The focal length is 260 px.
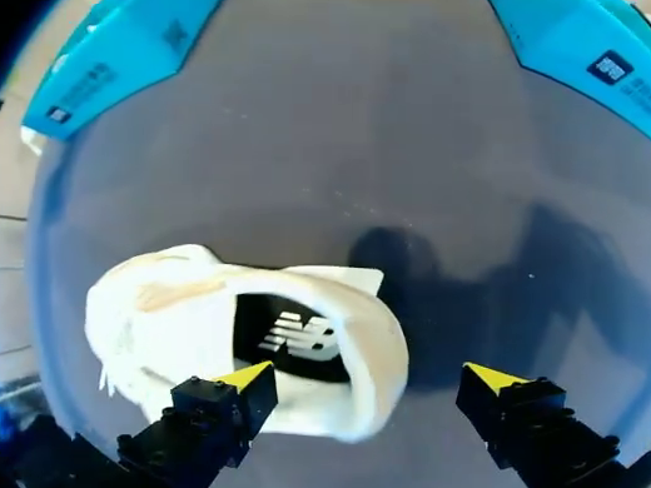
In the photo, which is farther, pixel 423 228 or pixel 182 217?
pixel 182 217

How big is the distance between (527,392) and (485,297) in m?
0.14

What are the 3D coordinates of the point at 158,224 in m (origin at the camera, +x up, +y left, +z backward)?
(0.024, 0.169, -0.227)

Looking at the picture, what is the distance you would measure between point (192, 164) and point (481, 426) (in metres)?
0.28

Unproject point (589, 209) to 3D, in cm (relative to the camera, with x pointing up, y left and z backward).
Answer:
(4.7, -26.5, -16.7)

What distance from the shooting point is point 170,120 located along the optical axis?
9.32 inches

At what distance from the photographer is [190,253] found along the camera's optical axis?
0.21 m

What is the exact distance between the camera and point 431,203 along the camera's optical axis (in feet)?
0.63

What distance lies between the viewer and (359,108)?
0.21m

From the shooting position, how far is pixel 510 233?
181 mm

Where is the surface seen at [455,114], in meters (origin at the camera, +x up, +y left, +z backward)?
(0.120, -0.109, -0.195)

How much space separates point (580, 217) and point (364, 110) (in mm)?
235

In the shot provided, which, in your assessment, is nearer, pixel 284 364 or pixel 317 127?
pixel 284 364

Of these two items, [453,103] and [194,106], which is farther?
[194,106]

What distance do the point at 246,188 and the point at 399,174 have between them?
127 mm

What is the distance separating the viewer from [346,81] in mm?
211

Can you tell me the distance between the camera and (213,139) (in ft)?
0.73

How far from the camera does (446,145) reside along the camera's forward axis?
0.19m

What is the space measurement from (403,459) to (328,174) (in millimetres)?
265

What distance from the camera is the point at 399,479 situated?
0.17 m

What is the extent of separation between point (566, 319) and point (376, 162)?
0.23 metres
